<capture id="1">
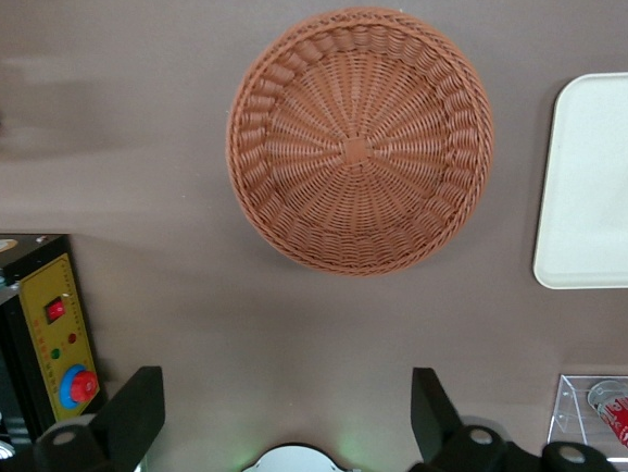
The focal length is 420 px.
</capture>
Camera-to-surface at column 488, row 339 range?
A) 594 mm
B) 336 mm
A)
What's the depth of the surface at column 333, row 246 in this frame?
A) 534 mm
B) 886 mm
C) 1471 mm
A)
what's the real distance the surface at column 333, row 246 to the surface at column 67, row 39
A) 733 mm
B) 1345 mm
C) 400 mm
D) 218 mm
C)
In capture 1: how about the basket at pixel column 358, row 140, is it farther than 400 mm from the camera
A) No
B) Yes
B)
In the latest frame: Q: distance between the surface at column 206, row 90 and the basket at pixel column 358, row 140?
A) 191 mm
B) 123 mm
A)
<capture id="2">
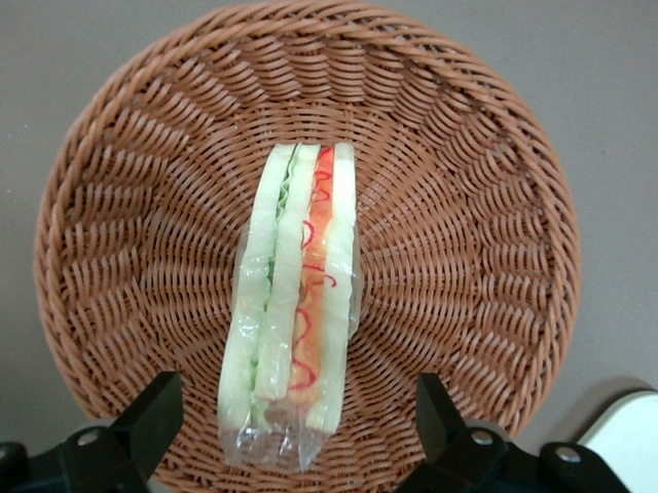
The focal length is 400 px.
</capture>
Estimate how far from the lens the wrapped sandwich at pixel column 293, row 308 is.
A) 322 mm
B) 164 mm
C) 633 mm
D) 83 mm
B)
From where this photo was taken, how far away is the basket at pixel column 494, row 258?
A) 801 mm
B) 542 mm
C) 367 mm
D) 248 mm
D)
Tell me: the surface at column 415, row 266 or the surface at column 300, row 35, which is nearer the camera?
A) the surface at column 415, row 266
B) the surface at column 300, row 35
B)
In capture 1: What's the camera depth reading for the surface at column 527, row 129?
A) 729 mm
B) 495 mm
B)
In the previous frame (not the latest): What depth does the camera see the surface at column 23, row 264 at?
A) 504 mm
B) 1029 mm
A)
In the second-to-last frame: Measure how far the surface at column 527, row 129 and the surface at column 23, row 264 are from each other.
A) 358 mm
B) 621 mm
B)
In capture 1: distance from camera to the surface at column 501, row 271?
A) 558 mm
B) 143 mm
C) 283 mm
A)
